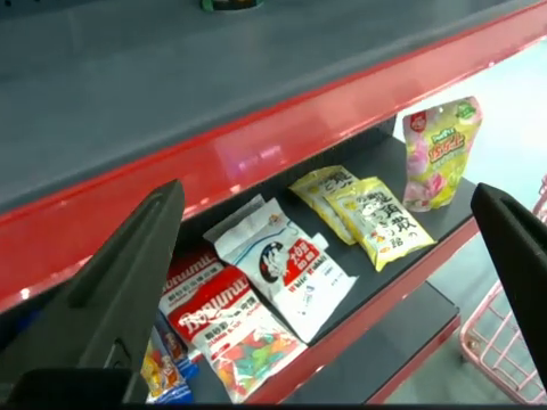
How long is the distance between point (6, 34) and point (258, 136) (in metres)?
0.300

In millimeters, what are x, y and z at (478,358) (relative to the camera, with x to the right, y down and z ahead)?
(497, 373, 853)

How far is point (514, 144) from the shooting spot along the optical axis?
5.409 ft

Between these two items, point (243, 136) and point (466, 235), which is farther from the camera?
point (466, 235)

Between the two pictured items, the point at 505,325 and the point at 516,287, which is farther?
the point at 505,325

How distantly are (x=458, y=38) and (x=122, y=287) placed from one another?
1.116 ft

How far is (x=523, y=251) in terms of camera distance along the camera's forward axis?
0.095m

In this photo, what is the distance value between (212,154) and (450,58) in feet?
0.753

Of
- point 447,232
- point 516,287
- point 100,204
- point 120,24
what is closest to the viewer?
point 516,287

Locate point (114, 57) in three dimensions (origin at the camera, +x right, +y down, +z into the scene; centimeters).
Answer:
(-12.9, -12.0, 31.5)

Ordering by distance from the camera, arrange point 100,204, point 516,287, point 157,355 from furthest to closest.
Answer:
point 157,355, point 100,204, point 516,287

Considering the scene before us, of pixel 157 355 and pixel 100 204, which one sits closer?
pixel 100 204

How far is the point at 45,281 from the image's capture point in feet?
0.662

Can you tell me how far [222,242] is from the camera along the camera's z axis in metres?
0.600

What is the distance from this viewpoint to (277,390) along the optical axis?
0.518 m

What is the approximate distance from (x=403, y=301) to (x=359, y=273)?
1.429ft

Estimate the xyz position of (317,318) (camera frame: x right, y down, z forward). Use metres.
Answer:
(0.067, 0.173, 0.556)

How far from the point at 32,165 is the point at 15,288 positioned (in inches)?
2.57

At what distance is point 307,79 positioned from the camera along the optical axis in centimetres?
25.8

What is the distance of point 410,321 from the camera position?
0.933 m

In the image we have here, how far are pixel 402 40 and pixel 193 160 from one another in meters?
0.199

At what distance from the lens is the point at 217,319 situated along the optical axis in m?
0.536

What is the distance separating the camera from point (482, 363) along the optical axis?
842mm
